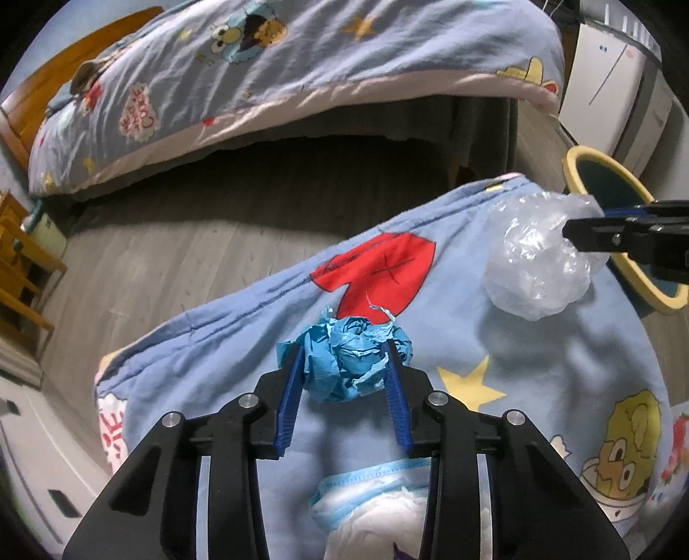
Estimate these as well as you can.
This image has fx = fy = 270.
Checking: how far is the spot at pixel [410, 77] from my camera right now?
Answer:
about 9.8in
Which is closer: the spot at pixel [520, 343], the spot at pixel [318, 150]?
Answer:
the spot at pixel [520, 343]
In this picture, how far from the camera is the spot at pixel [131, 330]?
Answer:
about 18.1in
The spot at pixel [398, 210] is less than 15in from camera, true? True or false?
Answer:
false
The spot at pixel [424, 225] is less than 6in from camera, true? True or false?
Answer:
false
